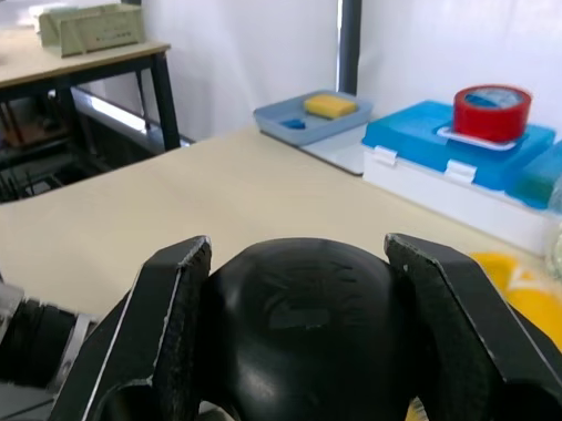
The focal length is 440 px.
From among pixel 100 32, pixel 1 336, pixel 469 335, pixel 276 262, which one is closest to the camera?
pixel 469 335

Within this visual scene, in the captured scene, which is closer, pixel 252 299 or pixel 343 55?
pixel 252 299

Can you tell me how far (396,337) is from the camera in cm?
7.3

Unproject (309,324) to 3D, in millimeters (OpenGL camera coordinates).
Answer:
(5, -18, -70)

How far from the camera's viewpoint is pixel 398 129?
2.123 ft

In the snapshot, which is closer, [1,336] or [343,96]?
[1,336]

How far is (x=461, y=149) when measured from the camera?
1.976 feet

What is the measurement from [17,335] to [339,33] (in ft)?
3.223

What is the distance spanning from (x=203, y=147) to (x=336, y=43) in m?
0.489

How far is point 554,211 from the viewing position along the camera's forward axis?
1.614ft

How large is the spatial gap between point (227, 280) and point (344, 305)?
23 millimetres

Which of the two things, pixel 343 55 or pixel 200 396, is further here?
pixel 343 55

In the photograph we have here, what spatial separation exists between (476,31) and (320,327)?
3.044ft

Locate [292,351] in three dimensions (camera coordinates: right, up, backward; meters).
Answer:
(0.002, -0.022, -0.067)

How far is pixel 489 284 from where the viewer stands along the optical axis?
0.233ft

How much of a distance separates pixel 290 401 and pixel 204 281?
0.033 metres

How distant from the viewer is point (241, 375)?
0.068 meters

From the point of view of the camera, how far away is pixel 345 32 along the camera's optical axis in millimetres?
1047

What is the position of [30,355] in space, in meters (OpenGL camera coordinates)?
(-0.170, -0.098, -0.283)

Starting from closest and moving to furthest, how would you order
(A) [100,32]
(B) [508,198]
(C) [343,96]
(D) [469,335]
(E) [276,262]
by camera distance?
(D) [469,335]
(E) [276,262]
(B) [508,198]
(C) [343,96]
(A) [100,32]

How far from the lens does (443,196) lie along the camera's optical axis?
608mm

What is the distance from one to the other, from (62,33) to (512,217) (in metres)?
1.354

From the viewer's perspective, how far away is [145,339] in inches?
2.38
